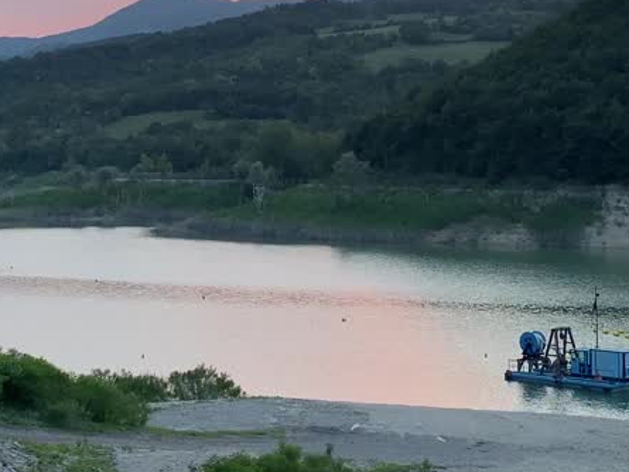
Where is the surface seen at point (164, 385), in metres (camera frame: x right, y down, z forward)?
(-3.70, 3.66, 35.16)

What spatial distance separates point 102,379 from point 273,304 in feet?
97.0

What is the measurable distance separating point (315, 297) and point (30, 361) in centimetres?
3734

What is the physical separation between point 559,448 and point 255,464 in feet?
30.7

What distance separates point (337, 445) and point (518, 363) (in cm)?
1766

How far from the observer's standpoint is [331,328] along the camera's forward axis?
52.1m

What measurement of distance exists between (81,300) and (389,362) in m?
20.5

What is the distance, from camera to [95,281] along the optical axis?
2696 inches

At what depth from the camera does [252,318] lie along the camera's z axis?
55109 mm

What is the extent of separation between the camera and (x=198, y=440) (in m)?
25.0

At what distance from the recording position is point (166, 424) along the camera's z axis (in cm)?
2787

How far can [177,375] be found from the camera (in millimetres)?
36224

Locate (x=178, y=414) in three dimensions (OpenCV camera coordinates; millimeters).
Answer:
(-2794, 3659, 29379)

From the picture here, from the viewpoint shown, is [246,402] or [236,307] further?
[236,307]

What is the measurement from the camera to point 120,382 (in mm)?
33640

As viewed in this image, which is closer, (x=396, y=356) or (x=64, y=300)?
(x=396, y=356)

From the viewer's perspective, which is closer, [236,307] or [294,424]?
[294,424]

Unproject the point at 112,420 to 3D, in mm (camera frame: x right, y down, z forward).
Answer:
(-3550, 3225, 25058)

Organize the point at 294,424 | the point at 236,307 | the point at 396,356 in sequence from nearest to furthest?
the point at 294,424, the point at 396,356, the point at 236,307

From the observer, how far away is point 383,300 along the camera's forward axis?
199 ft

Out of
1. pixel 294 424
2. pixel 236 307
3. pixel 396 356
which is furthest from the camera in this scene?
pixel 236 307

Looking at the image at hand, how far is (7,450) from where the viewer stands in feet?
67.3

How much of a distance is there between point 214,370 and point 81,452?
61.5ft
